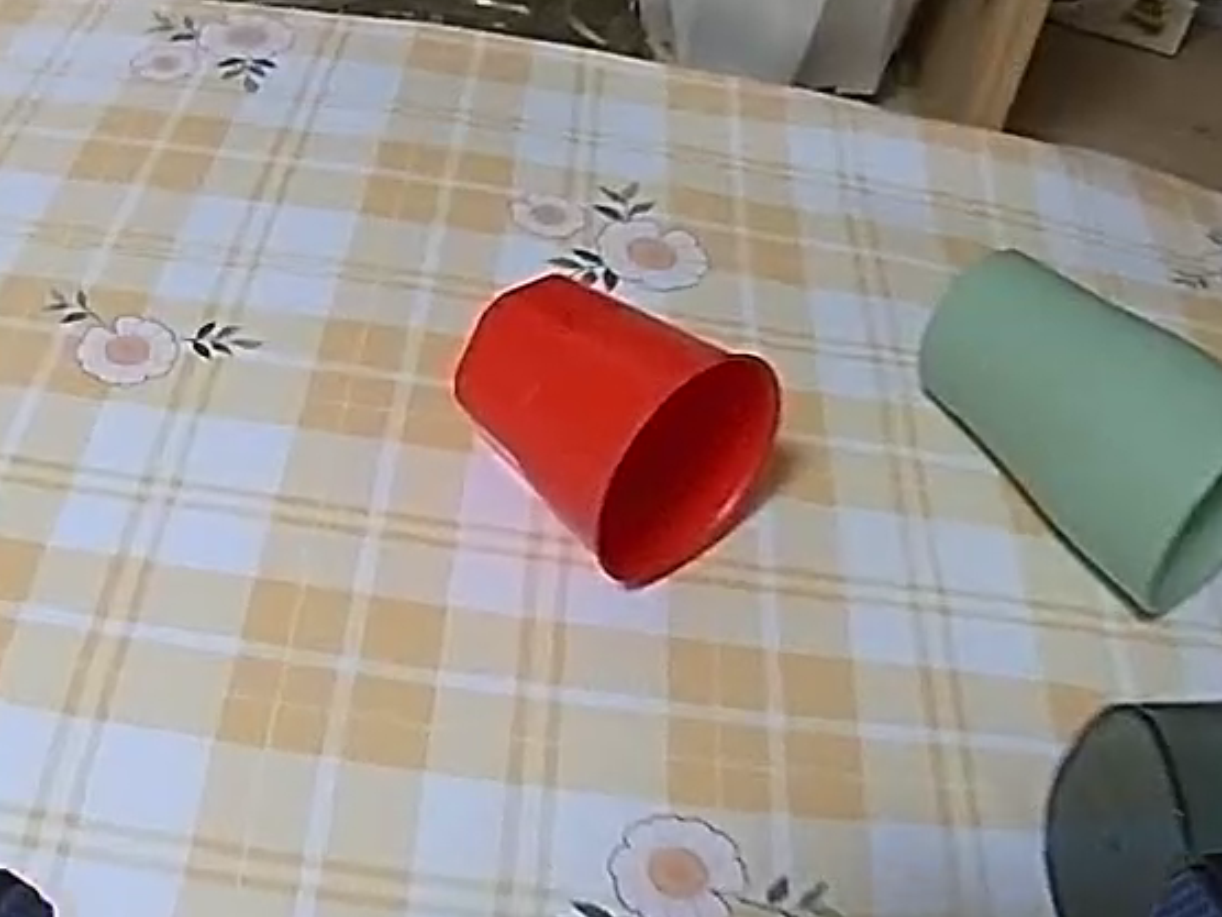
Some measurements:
**Question:** Asked to hand over the right-hand one of the two as seen in the picture, which would you give, the red cup located at (623, 416) or the green cup located at (1124, 425)?
**Answer:** The green cup

**Question:** If the red cup located at (623, 416) had been mistakenly moved to exactly where the green cup located at (1124, 425) is, which way would it need to go back in the image, right or left?
**Answer:** Left

